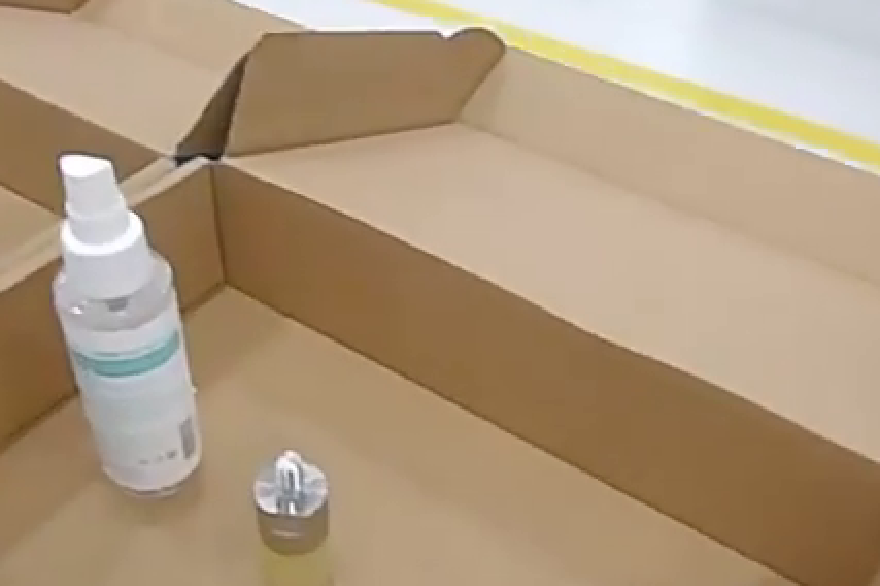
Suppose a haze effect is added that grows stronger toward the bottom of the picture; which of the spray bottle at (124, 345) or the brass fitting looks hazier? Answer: the brass fitting
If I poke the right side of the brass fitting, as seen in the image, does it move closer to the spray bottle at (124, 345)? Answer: yes
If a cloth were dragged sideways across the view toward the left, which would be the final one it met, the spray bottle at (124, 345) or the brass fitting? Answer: the spray bottle
